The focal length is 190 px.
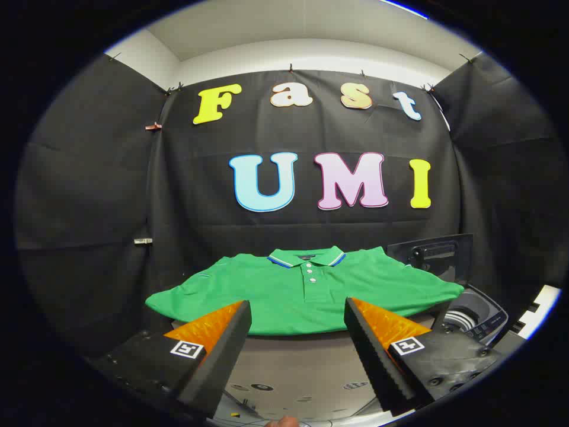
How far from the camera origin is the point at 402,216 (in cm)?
85.6

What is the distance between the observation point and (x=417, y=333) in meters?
0.067

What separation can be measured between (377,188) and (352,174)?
0.152 m

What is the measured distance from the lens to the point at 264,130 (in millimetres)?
859

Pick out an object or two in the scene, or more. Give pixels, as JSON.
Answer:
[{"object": "white ceiling", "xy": [293, 29]}]

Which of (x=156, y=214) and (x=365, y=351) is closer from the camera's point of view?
(x=365, y=351)

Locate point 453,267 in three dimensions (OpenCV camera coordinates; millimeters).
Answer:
(572, 214, 429)

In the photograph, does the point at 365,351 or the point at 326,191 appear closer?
the point at 365,351

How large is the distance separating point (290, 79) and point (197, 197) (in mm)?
936

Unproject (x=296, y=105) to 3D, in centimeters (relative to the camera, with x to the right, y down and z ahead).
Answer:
(5.0, -65.7, 86.0)

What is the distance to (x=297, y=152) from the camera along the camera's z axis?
863 millimetres

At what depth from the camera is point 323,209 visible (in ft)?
2.856

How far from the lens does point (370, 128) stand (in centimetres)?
85.5

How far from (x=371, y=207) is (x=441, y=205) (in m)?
0.498

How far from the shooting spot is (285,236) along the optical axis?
868 mm

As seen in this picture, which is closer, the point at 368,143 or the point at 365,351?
the point at 365,351

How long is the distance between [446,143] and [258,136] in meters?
1.195

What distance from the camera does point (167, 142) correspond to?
0.857 meters
